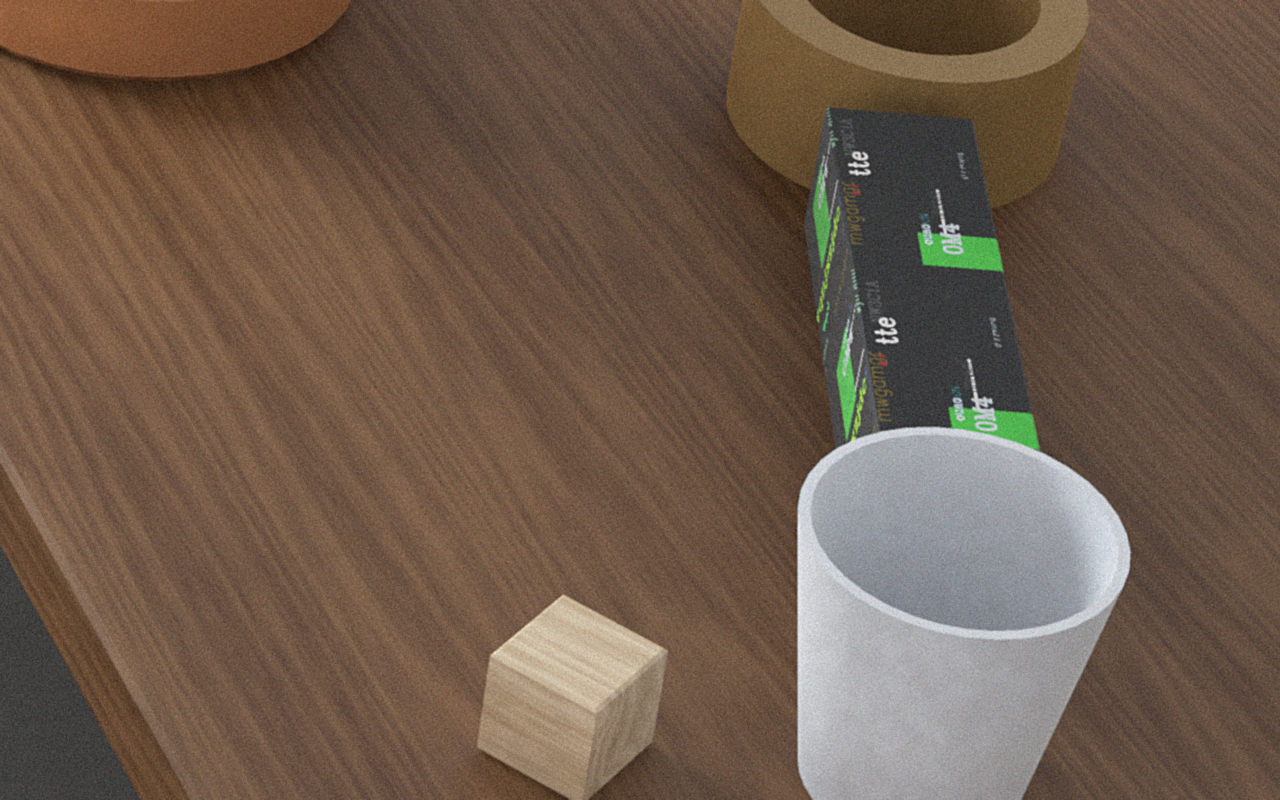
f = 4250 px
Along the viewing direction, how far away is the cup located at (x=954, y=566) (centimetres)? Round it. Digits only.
108
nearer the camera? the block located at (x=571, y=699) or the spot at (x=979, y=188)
block located at (x=571, y=699)
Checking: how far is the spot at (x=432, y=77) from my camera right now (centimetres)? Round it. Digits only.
132
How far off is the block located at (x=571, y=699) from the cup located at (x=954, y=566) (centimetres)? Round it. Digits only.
11
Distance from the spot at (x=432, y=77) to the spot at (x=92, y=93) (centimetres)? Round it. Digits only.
11
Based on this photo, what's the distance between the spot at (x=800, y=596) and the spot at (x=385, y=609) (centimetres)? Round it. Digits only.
12
